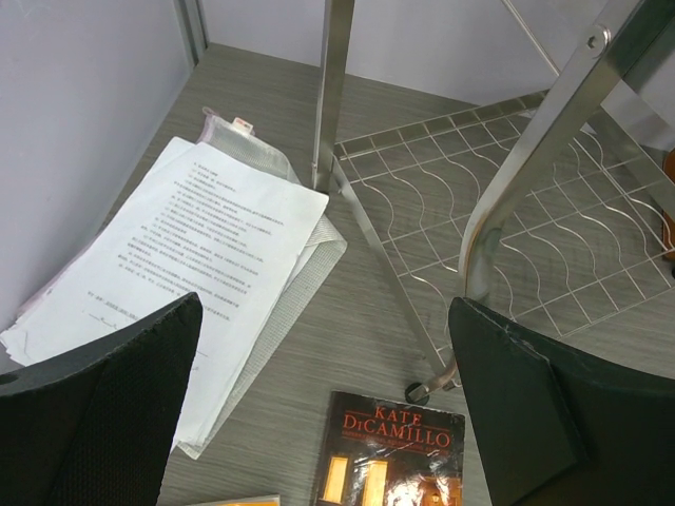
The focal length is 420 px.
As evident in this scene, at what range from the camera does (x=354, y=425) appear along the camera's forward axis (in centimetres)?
38.3

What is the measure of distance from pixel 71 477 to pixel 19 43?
1.330ft

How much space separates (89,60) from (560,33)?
538mm

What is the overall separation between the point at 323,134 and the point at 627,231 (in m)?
0.382

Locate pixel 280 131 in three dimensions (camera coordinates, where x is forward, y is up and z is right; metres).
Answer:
(0.559, 0.167, -0.079)

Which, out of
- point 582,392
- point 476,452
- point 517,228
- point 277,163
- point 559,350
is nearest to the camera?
point 582,392

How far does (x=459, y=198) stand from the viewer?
48.1cm

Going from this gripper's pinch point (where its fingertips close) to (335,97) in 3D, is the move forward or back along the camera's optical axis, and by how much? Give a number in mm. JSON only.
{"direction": "forward", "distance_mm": 225}

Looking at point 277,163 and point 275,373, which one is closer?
point 275,373

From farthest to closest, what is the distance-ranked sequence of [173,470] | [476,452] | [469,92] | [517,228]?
[469,92], [517,228], [476,452], [173,470]

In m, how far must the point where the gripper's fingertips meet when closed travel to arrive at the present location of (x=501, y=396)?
0.065

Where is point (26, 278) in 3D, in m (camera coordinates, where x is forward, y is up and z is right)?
(0.410, -0.024, -0.312)

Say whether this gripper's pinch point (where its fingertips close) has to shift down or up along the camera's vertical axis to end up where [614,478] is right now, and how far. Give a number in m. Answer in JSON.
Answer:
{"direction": "down", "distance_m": 0.019}

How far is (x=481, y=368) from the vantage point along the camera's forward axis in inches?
4.77

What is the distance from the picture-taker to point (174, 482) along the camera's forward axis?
1.183 feet

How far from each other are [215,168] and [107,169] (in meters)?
0.125

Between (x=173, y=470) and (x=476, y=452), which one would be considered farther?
(x=476, y=452)

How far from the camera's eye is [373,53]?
585 millimetres

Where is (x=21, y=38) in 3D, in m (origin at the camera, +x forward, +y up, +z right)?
(0.341, 0.180, -0.264)

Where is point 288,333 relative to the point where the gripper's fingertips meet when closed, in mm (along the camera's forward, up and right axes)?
(282, -63, -49)

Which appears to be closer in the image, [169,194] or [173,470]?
[173,470]

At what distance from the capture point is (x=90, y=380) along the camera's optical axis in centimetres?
8.0

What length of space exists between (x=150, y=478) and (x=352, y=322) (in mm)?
343

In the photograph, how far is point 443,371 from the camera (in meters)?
0.311

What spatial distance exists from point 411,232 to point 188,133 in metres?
0.322

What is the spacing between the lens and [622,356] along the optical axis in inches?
17.82

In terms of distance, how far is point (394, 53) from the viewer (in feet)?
1.896
